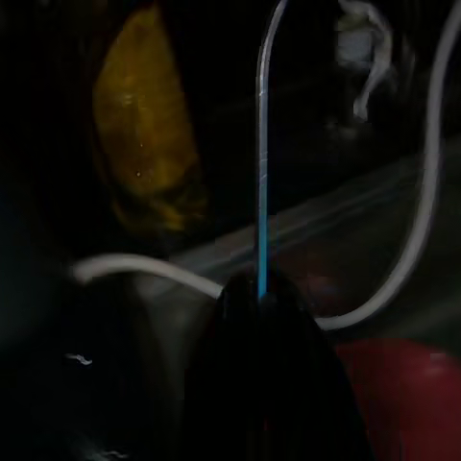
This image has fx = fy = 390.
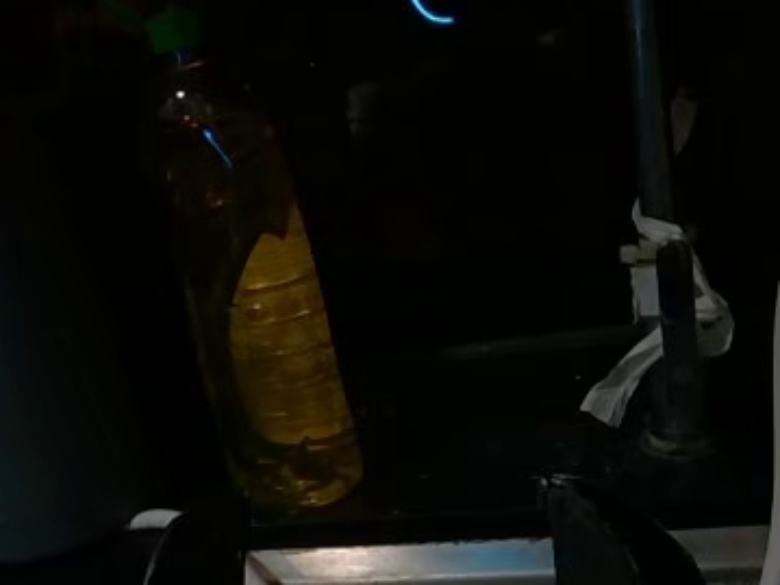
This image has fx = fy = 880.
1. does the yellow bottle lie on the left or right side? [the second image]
left
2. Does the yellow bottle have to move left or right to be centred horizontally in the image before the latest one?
right
